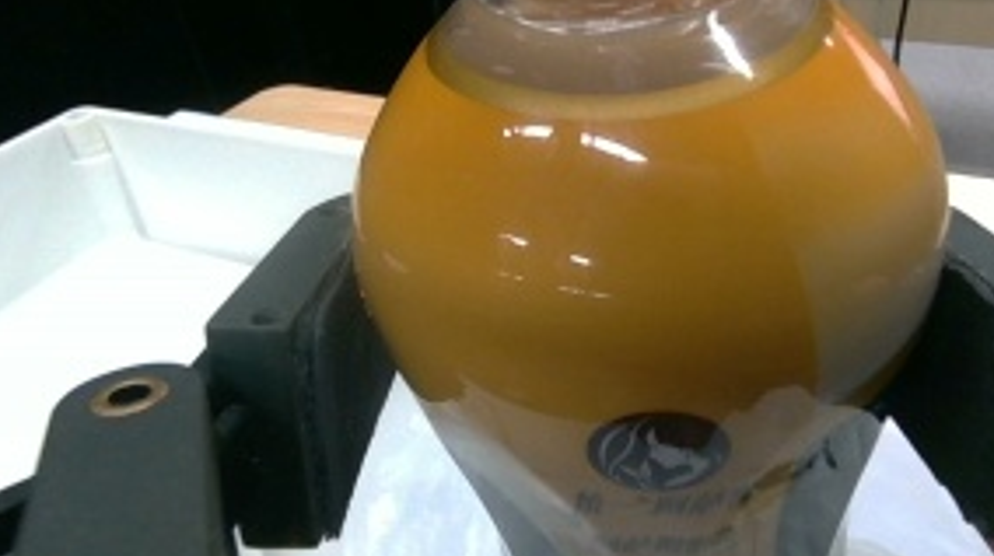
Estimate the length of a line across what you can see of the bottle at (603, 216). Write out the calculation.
Physical span ≈ 5.5 cm
Opposite edges: (358, 216), (943, 216)
Apparent span = 943 - 358 = 585 px
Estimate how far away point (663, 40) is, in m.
0.064
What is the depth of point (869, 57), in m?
0.072
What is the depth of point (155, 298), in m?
0.413
